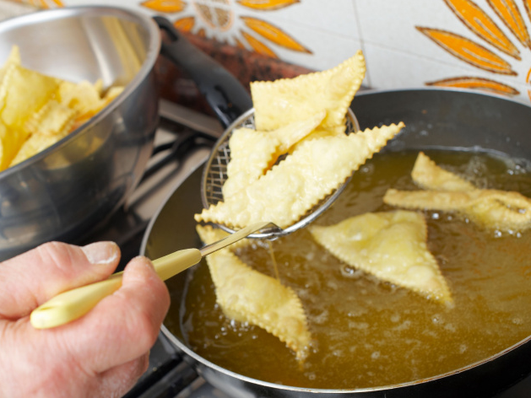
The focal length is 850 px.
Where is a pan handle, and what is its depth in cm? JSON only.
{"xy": [206, 74], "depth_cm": 73.7}
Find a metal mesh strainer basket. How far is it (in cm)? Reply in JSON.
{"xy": [219, 178], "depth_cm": 68.3}
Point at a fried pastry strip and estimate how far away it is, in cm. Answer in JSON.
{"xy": [300, 180], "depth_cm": 58.9}
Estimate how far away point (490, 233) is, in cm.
64.1
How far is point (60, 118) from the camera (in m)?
0.733
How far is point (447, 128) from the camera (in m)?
0.725
